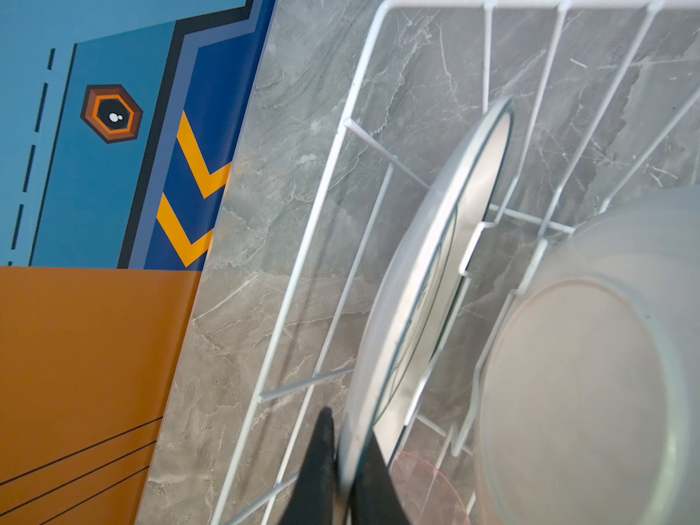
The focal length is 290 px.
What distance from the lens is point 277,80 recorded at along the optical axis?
0.313m

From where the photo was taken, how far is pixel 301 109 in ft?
0.976

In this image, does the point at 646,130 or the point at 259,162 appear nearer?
the point at 646,130

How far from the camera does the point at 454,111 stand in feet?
0.761

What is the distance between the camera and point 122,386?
0.343 m

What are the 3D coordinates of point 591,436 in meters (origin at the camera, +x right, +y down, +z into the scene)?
(0.076, 0.052, 0.096)

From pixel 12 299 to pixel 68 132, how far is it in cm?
13.7

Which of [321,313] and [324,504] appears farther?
[321,313]

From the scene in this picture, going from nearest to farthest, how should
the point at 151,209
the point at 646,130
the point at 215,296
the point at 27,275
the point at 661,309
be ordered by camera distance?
the point at 661,309 < the point at 646,130 < the point at 27,275 < the point at 151,209 < the point at 215,296

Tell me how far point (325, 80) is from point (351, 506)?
31.1cm

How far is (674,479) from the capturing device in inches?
2.93

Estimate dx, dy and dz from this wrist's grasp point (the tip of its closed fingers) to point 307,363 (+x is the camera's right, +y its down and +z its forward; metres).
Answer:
(-0.038, 0.041, 0.187)

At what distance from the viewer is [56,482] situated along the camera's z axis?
1.025 ft

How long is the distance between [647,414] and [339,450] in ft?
0.277

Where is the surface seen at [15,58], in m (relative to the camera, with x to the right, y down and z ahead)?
(-0.233, -0.133, 0.197)

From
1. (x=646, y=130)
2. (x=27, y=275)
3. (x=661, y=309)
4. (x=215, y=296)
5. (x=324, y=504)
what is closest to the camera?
(x=324, y=504)

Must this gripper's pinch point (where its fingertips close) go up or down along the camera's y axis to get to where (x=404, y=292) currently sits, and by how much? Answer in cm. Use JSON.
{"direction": "up", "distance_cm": 4.3}

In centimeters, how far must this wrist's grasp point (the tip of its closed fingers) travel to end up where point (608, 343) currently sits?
9.3

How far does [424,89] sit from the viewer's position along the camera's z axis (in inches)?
9.58

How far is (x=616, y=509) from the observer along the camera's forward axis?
0.083m

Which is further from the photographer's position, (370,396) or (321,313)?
(321,313)

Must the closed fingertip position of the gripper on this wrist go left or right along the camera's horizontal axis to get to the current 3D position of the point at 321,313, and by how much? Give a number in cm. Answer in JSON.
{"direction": "left", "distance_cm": 2.5}

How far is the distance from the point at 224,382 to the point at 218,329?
0.055 meters

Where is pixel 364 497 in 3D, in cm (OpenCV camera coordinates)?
(0.3, 4.6, 6.2)

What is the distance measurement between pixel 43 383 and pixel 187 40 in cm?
33.8

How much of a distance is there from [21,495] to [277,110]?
0.445 metres

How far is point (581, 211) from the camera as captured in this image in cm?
19.5
